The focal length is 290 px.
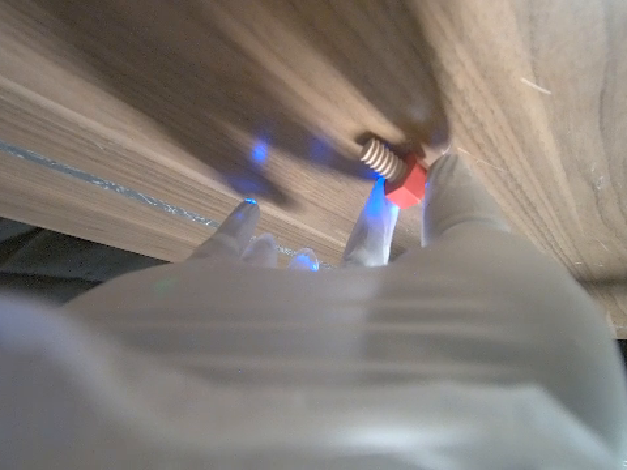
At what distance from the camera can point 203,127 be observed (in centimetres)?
14.7

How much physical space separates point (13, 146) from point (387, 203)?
0.241 meters

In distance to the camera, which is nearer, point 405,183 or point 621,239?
point 405,183

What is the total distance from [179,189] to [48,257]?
0.314 metres

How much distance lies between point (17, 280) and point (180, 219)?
10.64 inches

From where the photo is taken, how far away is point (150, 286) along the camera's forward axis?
7.2cm

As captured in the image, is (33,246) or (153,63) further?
(33,246)

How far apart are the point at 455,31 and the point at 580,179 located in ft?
0.375

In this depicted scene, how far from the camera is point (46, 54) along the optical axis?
11.6 cm

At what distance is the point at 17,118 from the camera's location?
16.0cm

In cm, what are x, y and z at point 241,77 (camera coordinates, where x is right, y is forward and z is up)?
(-2.8, 11.5, 5.7)

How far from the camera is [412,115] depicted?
0.400ft

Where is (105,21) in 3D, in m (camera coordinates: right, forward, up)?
(-0.071, 0.100, 0.067)

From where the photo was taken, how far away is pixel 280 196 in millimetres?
208

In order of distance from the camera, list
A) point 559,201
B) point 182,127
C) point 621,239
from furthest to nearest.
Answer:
point 621,239
point 559,201
point 182,127

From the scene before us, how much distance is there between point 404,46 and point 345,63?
0.020m

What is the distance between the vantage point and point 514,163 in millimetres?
144

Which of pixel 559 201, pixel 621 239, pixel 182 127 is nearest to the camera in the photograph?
pixel 182 127

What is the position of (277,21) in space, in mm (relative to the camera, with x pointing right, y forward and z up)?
(-11, 93, 62)

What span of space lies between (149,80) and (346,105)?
0.083 meters

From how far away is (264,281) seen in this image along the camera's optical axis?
0.072 m

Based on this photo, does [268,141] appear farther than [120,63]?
Yes

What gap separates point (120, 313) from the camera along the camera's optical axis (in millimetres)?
65
